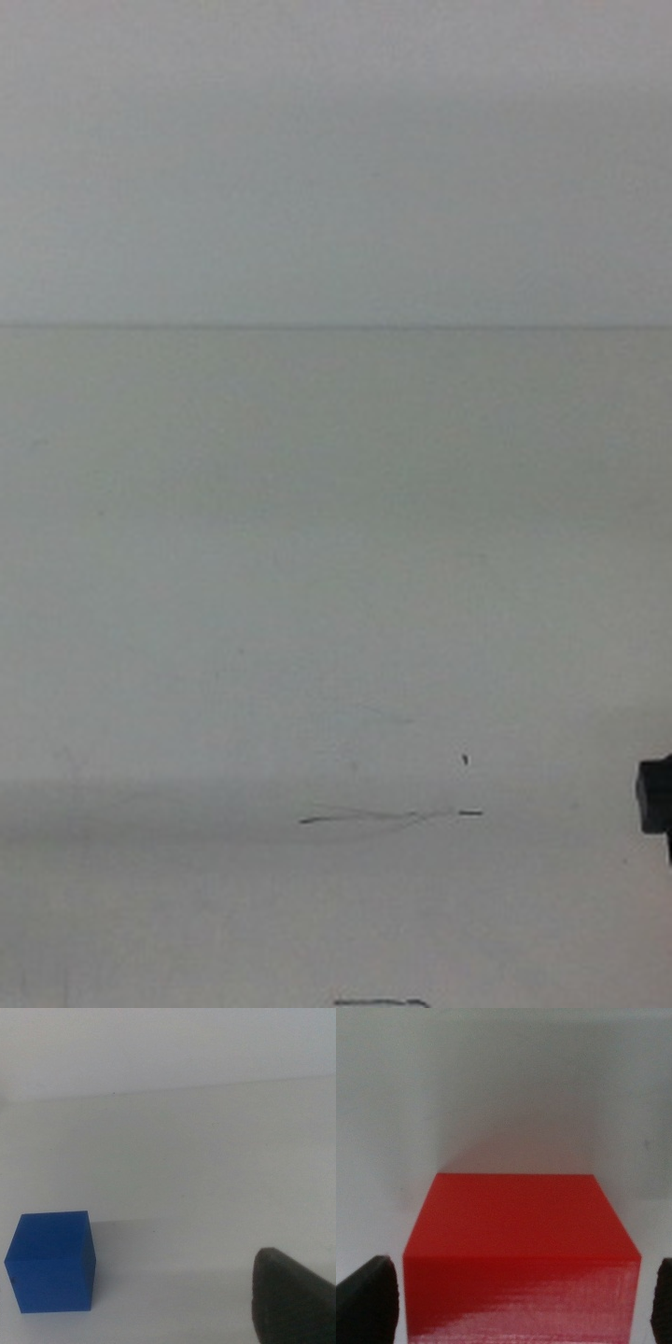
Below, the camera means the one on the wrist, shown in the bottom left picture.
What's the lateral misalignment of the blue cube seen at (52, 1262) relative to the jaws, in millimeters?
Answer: Left 41 millimeters
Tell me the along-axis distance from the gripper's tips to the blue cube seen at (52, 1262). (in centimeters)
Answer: Around 11.7 centimeters
